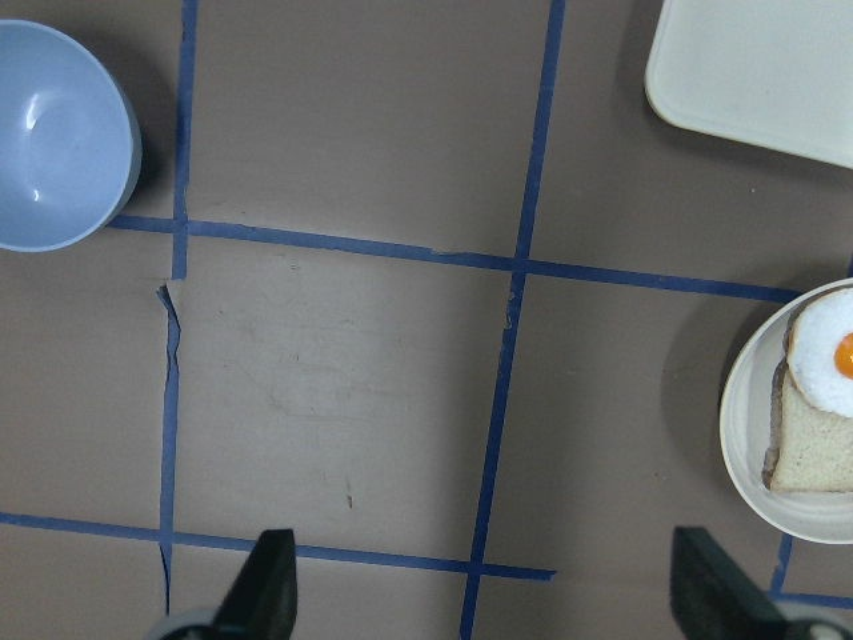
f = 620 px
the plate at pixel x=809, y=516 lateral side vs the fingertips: Right.
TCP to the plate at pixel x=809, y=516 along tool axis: 0.29 meters.
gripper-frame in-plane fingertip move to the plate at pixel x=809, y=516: 0.27 meters right, 0.12 meters down.
